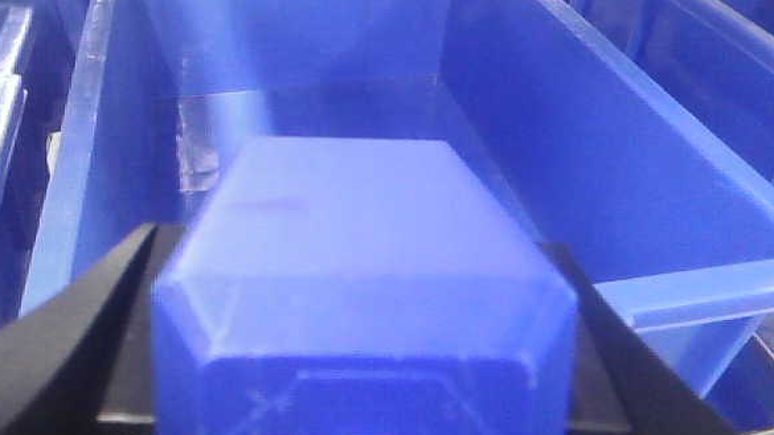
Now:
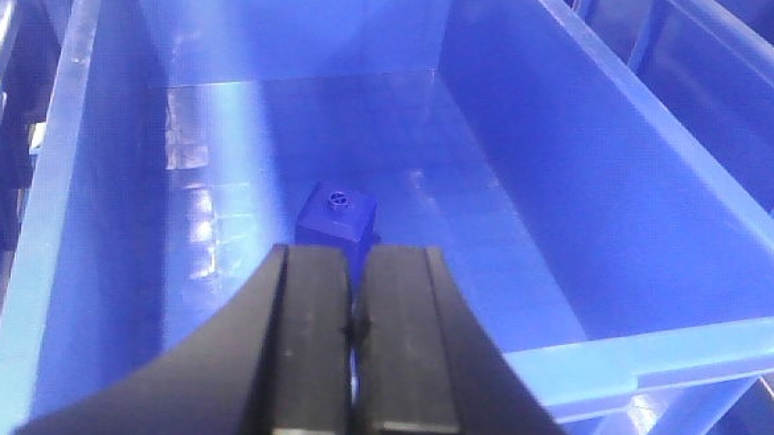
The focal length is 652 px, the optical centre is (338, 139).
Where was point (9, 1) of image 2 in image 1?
[28, 9]
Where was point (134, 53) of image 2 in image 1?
[145, 63]
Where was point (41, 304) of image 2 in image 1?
[65, 265]
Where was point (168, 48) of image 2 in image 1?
[178, 59]
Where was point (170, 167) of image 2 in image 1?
[181, 170]
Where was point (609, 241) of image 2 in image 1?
[610, 218]
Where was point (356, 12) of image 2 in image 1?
[358, 20]
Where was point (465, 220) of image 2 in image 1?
hidden
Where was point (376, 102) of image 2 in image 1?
[380, 106]
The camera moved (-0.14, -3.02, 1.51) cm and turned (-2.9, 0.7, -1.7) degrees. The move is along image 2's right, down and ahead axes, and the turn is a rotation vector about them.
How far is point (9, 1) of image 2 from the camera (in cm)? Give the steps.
Same point in image 1: (28, 9)
Lens distortion: small
Without the rotation = (28, 9) rotated by (2.9, -0.7, 1.7) degrees = (19, -36)
Disparity in y = -36 - 1 = -37 px
Pixels from centre = -36 - 139 = -175 px
Depth = (focal length * move down - pixels from centre * move ahead) / disparity = (652 * (-3.02) - (-175) * 1.51) / (-37) = (-1969.04 - (-264.25)) / (-37) = -1704.79 / (-37) = 46.1 cm
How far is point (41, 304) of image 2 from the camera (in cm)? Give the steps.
Same point in image 1: (65, 265)
Lens distortion: small
Without the rotation = (65, 265) rotated by (2.9, -0.7, 1.7) degrees = (55, 223)
Disparity in y = 223 - 304 = -81 px
Pixels from centre = 223 - 139 = 84 px
Depth = (focal length * move down - pixels from centre * move ahead) / disparity = (652 * (-3.02) - 84 * 1.51) / (-81) = (-1969.04 - 126.84) / (-81) = -2095.88 / (-81) = 25.9 cm
